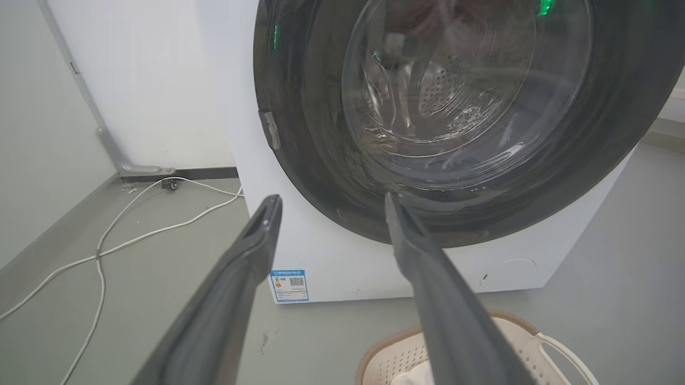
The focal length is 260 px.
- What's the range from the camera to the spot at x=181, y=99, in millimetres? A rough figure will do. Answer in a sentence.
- The estimated depth of the spot at x=181, y=99 from the camera is 908 millimeters.
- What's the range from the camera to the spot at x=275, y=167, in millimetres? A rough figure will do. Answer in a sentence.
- The estimated depth of the spot at x=275, y=167 from the camera is 376 millimeters.
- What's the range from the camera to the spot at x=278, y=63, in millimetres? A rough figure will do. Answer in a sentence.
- The estimated depth of the spot at x=278, y=63 from the camera is 279 millimeters.
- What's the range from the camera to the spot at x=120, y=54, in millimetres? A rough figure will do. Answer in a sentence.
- The estimated depth of the spot at x=120, y=54 from the camera is 802 millimeters.
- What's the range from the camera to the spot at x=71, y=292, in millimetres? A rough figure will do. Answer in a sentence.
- The estimated depth of the spot at x=71, y=292 from the camera is 653 millimeters.
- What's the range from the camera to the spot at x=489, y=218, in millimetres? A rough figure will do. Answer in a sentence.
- The estimated depth of the spot at x=489, y=218 from the camera is 400 millimeters.
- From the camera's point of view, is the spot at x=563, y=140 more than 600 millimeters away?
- No.
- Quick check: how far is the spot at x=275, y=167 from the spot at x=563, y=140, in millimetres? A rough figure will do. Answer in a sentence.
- The segment joining the spot at x=275, y=167 and the spot at x=563, y=140 has a length of 404 millimeters.
